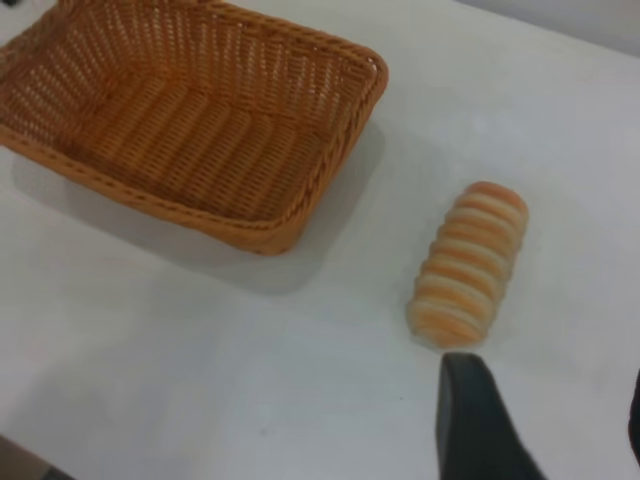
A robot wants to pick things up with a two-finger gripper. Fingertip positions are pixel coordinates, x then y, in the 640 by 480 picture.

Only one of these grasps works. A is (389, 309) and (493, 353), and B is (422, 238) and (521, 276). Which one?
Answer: B

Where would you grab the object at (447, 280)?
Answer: [[415, 247], [521, 286]]

